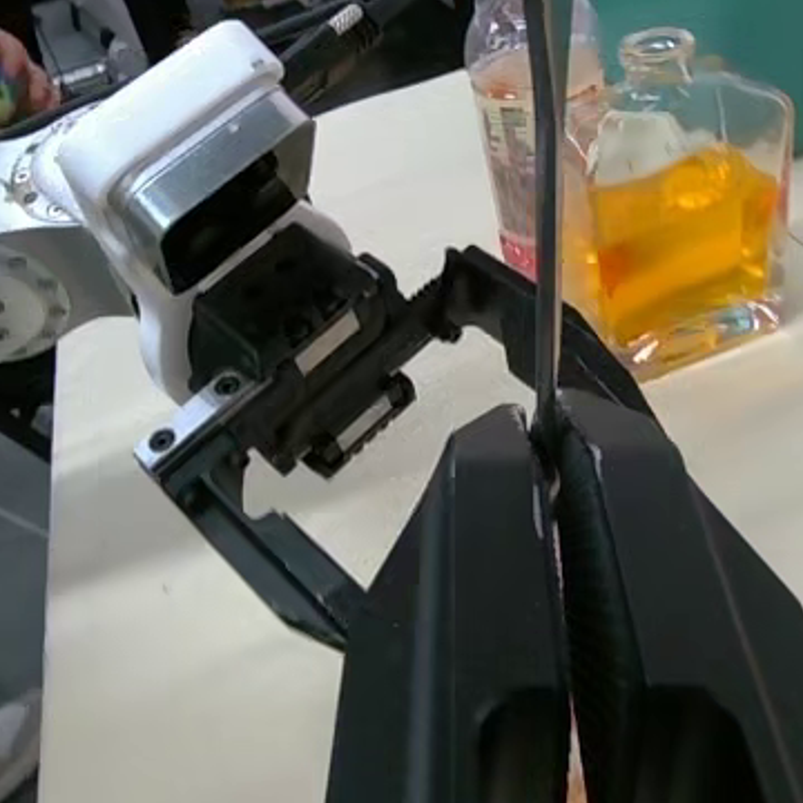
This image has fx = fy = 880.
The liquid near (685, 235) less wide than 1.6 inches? no
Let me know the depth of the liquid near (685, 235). 14.1 inches
